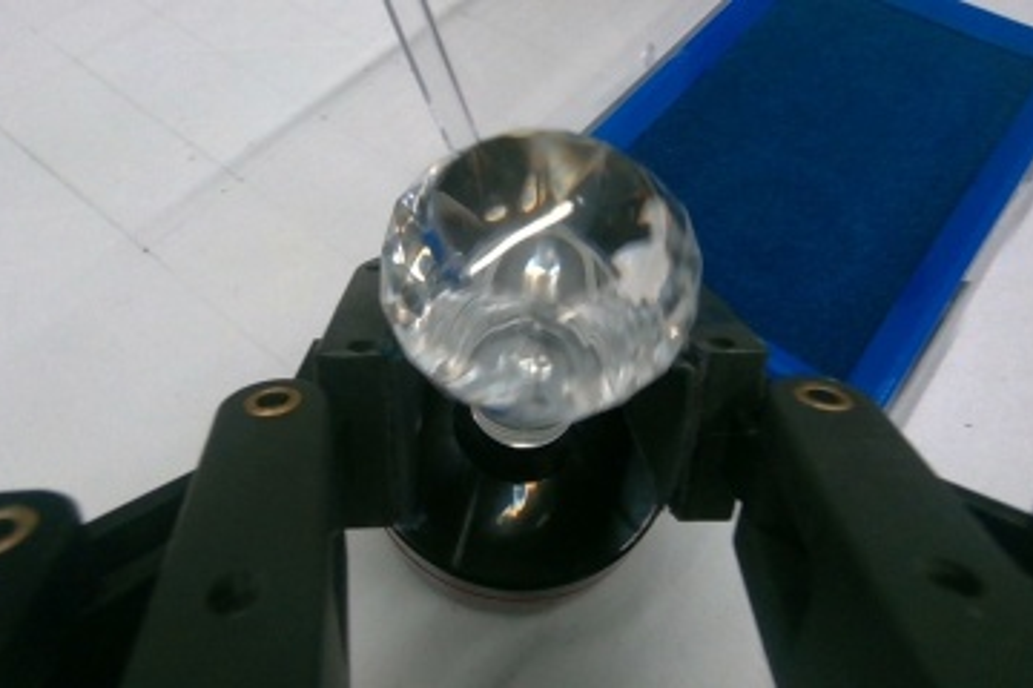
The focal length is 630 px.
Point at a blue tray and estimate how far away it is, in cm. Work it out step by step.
Pixel: (842, 121)
Endpoints: (673, 58), (979, 239)
Size in the image = √((979 − 673)² + (239 − 58)²) = 356 px
True size ≈ 8.1 cm
Distance = focal length × true size / size in the image = 630 × 8.1 / 356 = 14.3 cm
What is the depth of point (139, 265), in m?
0.152
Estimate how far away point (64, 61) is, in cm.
19.1
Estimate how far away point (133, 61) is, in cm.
19.0
